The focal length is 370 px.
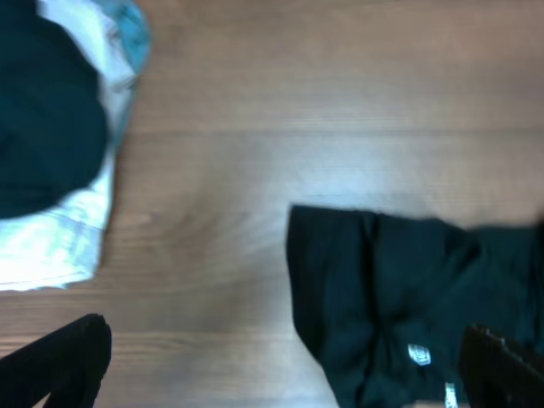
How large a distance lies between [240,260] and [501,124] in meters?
0.333

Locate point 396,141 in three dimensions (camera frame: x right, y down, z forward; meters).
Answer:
(0.139, -0.070, 0.406)

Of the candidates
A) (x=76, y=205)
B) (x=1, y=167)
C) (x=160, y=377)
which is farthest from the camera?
(x=160, y=377)

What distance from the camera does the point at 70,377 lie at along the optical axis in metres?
0.081

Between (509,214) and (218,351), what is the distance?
1.161 feet

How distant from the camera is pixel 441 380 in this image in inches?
13.05

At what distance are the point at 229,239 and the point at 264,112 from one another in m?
0.143

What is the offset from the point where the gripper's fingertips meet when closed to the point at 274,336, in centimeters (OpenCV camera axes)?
(0.0, 10.5, 29.2)

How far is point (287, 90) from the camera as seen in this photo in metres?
0.407

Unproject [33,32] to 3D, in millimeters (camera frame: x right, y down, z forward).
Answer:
(-188, -135, 295)

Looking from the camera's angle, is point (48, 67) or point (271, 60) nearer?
point (48, 67)

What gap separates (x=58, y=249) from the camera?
0.306 metres

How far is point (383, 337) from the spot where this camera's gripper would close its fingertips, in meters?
0.266

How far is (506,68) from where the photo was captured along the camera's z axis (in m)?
0.415

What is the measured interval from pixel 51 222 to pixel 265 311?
0.216m

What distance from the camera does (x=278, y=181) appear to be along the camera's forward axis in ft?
1.310

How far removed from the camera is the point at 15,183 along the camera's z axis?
0.293 metres

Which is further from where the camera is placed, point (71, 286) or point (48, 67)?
point (71, 286)

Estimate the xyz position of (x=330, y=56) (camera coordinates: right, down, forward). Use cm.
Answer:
(6.6, -16.6, 41.1)

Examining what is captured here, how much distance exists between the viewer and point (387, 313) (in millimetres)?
333

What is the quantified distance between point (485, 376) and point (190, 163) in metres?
0.355

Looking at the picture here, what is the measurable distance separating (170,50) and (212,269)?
0.797ft

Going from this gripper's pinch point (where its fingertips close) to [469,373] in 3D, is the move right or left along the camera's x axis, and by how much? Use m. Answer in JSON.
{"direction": "right", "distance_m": 0.046}

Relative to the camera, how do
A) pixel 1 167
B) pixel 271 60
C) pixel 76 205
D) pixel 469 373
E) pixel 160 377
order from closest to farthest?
pixel 469 373 < pixel 1 167 < pixel 76 205 < pixel 160 377 < pixel 271 60

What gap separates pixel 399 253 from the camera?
34.8cm

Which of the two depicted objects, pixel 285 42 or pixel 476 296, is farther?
pixel 285 42

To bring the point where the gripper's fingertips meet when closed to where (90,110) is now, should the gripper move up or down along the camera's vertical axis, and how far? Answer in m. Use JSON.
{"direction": "up", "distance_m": 0.110}
